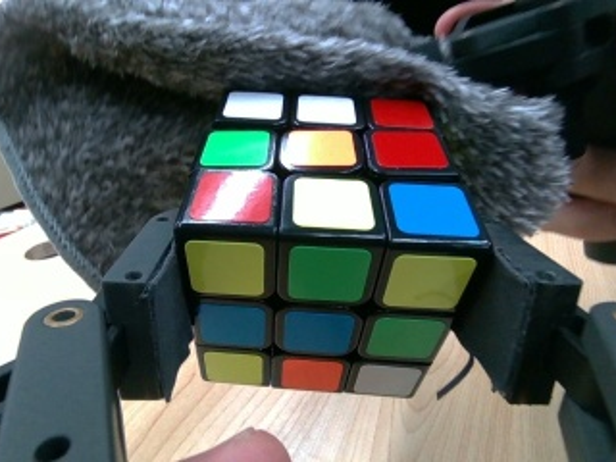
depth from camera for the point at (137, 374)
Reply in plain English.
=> The point at (137, 374) sits 7.5 centimetres from the camera.
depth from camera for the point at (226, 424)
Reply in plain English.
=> The point at (226, 424) sits 22.3 centimetres from the camera.
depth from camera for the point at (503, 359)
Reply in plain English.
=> The point at (503, 359) sits 8.0 centimetres from the camera.
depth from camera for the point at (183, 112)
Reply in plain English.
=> The point at (183, 112) sits 13.2 centimetres from the camera.
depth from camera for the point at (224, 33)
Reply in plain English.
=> The point at (224, 33) sits 11.7 centimetres from the camera.
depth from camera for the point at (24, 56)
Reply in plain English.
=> The point at (24, 56) sits 11.3 centimetres from the camera.
